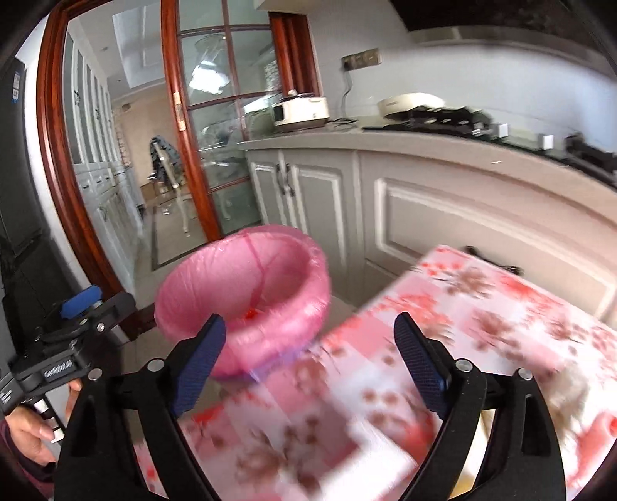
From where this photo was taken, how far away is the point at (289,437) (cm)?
18.3

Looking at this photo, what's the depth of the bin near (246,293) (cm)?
44.4

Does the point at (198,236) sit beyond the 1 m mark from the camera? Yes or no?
yes

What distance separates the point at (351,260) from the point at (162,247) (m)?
2.178

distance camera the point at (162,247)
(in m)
2.151

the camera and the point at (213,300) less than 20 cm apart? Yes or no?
no

